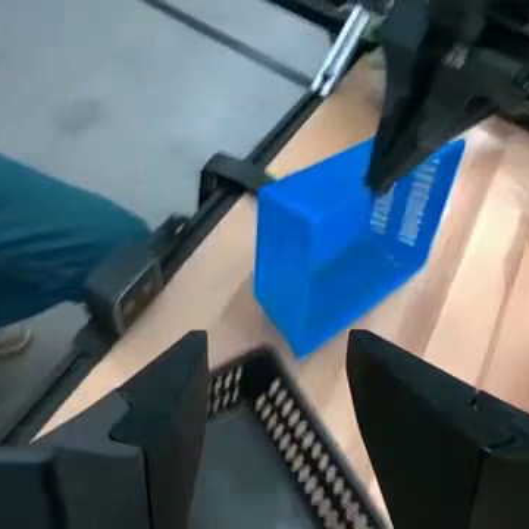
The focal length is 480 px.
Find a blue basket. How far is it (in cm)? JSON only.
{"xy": [344, 240], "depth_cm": 35.9}
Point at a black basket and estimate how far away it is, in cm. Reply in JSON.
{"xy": [274, 465], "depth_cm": 28.8}
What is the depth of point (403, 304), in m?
0.368
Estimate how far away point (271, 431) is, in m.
0.290
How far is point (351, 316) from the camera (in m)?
0.333
